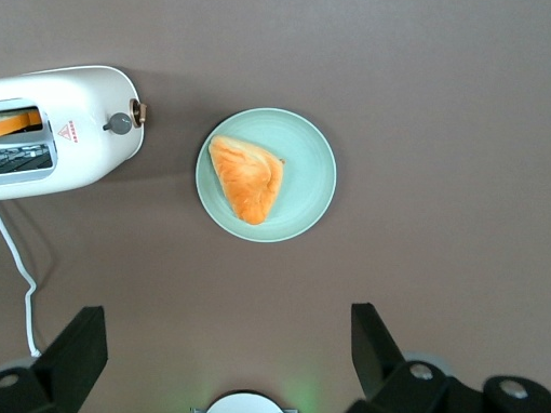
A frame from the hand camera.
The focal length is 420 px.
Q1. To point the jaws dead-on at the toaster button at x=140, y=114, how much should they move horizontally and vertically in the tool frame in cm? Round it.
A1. left: 15 cm, up: 6 cm

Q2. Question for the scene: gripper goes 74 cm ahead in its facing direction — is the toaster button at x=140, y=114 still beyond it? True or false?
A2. false

